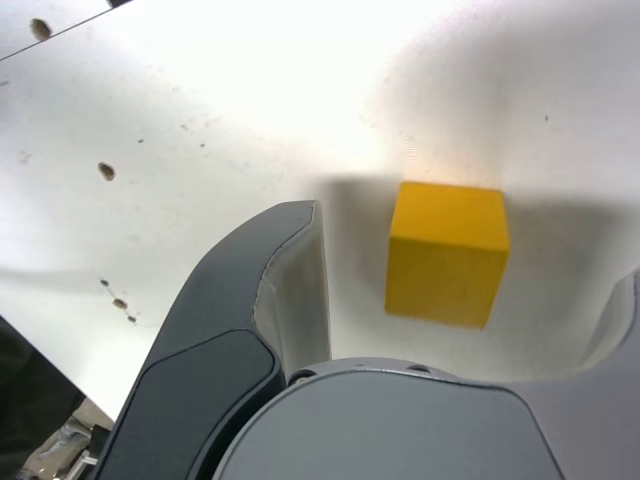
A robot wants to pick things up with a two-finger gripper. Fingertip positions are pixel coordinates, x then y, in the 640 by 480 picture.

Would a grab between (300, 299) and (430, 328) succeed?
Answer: No

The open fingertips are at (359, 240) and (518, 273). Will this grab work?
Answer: Yes

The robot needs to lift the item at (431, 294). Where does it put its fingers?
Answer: [[368, 229], [520, 246]]

